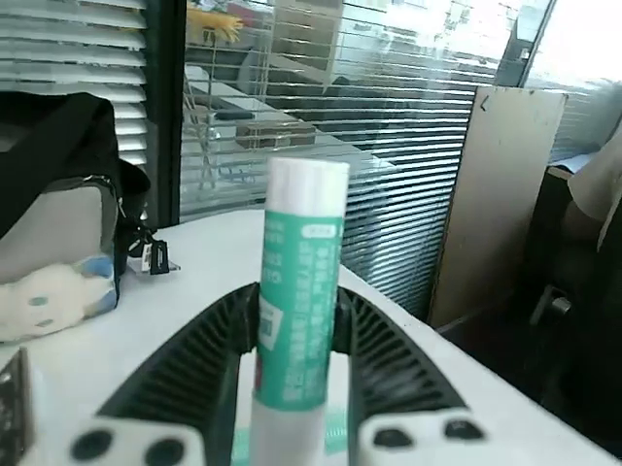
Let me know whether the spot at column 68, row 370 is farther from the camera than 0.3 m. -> Yes
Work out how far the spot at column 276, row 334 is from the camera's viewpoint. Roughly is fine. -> 12 cm, roughly.
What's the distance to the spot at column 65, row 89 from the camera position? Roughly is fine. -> Around 54 cm.
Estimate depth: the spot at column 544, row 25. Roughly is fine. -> Roughly 100 cm.
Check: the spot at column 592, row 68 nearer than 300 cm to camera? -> Yes
